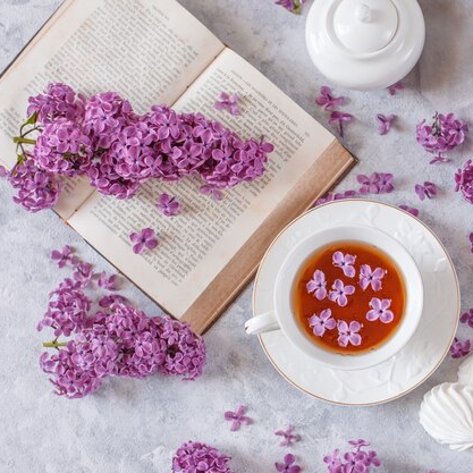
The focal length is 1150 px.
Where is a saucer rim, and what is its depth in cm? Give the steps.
Pixel: (431, 369)
Endpoints: (343, 201), (377, 405)
Span in pixels = √((377 - 343)² + (405 - 201)²) = 207 px
True span ≈ 14.8 cm
Distance from the camera = focal length × true span / span in pixels = 1150 × 14.8 / 207 = 82.2 cm
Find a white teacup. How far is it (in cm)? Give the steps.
Pixel: (292, 322)
Endpoints: (246, 322), (421, 279)
Span in pixels = √((421 - 246)² + (322 - 279)²) = 180 px
True span ≈ 12.2 cm
Distance from the camera = focal length × true span / span in pixels = 1150 × 12.2 / 180 = 77.9 cm
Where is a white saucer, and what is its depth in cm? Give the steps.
Pixel: (421, 340)
Endpoints: (348, 404), (387, 207)
Span in pixels = √((387 - 348)² + (404 - 207)²) = 201 px
True span ≈ 14.4 cm
Distance from the camera = focal length × true span / span in pixels = 1150 × 14.4 / 201 = 82.4 cm
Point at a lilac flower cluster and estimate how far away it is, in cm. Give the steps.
Pixel: (121, 148)
Endpoints: (15, 141), (271, 150)
Span in pixels = √((271 - 15)² + (150 - 141)²) = 256 px
True span ≈ 17.8 cm
Distance from the camera = focal length × true span / span in pixels = 1150 × 17.8 / 256 = 80.0 cm
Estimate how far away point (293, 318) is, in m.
0.783
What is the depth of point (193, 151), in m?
0.796
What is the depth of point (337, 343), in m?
0.801
